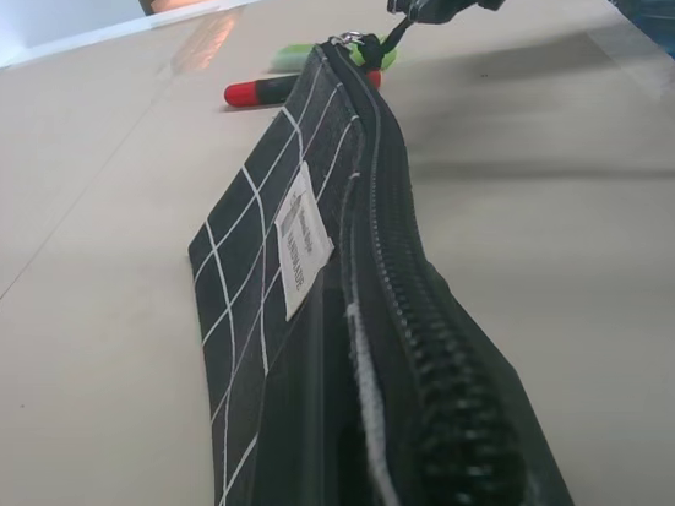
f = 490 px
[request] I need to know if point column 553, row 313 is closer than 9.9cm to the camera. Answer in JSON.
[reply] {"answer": false}
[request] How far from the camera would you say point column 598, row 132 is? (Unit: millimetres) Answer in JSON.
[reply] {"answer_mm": 250}
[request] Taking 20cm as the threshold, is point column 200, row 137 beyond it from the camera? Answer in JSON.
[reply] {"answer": true}
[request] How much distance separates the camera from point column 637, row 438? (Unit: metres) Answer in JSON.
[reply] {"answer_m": 0.142}
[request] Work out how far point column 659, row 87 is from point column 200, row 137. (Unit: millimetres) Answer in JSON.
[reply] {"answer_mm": 307}
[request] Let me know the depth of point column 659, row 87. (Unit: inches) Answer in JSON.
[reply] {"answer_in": 10.5}
